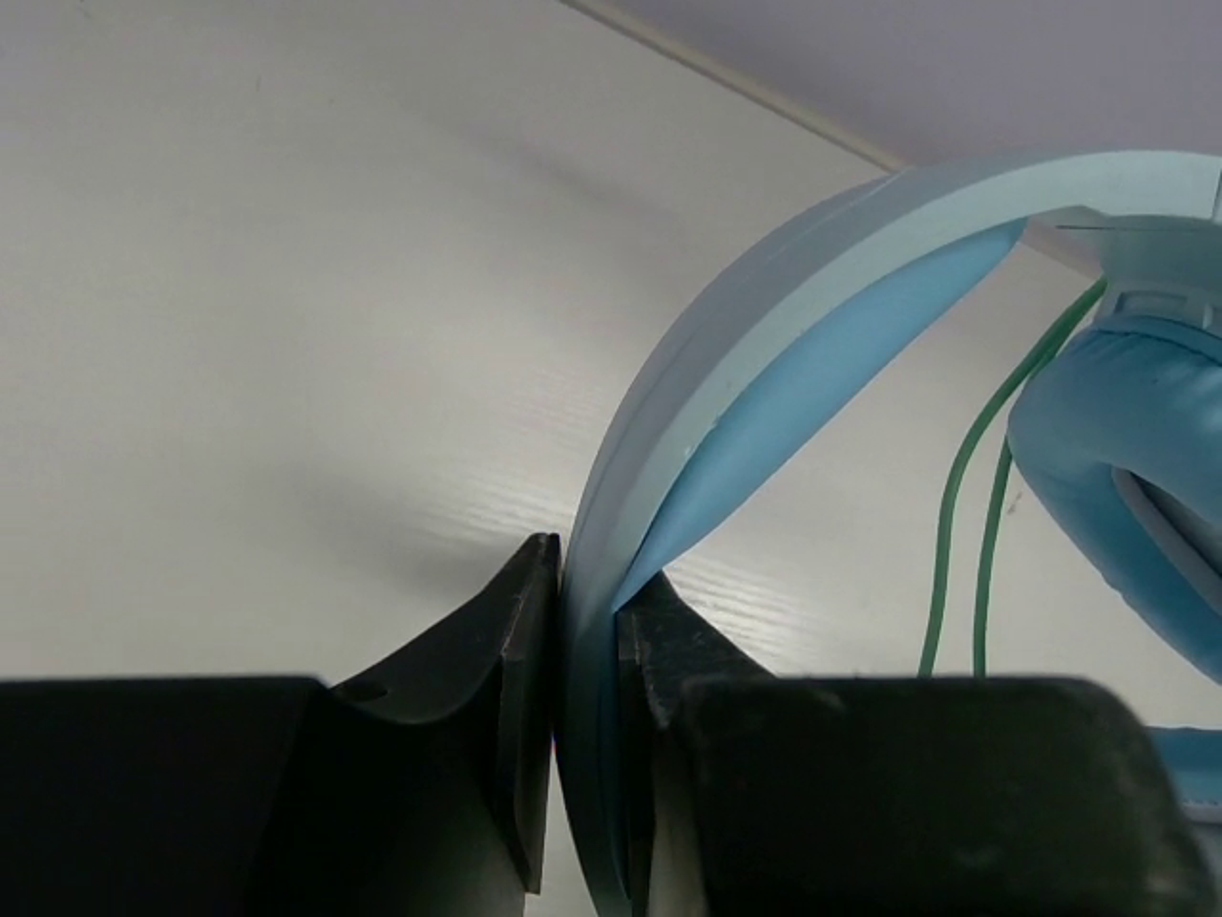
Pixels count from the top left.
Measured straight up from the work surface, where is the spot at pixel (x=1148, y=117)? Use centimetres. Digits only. 9.5
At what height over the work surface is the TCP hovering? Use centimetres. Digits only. 17.2
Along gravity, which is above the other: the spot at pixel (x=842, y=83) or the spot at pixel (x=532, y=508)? spot at pixel (x=842, y=83)
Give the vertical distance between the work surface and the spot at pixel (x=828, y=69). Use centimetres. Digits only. 2.5
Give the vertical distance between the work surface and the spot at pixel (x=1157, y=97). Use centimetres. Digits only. 10.5
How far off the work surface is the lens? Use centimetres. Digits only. 31.3
